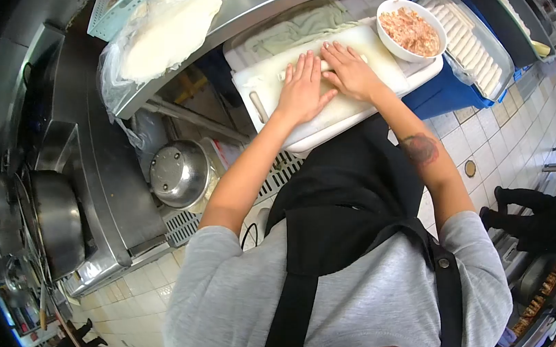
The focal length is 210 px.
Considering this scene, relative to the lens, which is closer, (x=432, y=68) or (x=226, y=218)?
(x=226, y=218)

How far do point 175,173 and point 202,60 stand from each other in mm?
694

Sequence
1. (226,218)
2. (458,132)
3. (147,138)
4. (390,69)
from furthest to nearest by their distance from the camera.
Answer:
(458,132) → (147,138) → (390,69) → (226,218)

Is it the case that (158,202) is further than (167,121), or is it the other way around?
(167,121)

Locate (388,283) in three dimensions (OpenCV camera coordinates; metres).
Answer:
(0.107, 0.111, 0.169)

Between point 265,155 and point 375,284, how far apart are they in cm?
26.8

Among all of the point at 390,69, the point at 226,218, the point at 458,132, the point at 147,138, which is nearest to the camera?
the point at 226,218

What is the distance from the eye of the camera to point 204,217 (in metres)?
0.341

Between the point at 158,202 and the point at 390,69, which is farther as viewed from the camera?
the point at 158,202

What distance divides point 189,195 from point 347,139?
0.512 metres

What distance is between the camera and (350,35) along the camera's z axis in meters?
0.419

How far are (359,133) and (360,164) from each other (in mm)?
89

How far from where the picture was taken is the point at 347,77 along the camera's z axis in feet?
1.224

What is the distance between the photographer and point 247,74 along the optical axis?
1.463 feet

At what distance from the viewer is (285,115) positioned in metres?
0.368

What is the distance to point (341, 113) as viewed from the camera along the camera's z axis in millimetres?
430

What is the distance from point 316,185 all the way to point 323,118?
6.12 inches

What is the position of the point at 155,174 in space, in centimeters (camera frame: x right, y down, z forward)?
(-40.8, 0.4, 62.2)

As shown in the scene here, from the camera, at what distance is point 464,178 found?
1.003m

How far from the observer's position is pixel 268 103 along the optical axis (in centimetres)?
44.1

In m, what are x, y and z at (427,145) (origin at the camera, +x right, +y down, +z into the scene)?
(0.263, -0.049, 0.305)

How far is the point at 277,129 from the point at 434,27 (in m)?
0.495

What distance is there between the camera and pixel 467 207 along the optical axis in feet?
0.771
